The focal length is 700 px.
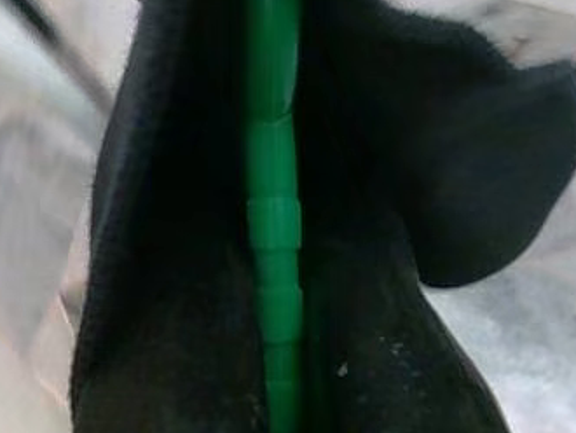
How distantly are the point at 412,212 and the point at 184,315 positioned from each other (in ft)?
0.147

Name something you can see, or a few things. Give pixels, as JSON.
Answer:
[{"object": "green hanger", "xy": [274, 201]}]

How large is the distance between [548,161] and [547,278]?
645 mm

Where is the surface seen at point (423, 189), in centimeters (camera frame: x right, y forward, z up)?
(1.7, 9.5, 0.4)

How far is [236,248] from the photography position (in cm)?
7.0

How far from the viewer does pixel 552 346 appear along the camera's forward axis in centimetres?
68.4

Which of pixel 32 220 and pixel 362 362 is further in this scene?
pixel 32 220

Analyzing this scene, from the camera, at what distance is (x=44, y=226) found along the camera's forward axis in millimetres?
759

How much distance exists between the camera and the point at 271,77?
69 millimetres

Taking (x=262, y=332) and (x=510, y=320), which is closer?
(x=262, y=332)

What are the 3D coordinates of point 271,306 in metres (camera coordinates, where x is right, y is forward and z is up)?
(-0.002, 0.067, -0.009)

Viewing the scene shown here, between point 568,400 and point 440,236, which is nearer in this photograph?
point 440,236

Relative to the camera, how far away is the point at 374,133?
0.295ft

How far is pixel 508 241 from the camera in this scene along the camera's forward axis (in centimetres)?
10.7

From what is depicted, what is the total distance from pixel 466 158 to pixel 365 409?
4.7 centimetres

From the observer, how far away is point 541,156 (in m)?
0.099

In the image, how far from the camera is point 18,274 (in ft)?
2.430

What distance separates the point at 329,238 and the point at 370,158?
21 mm
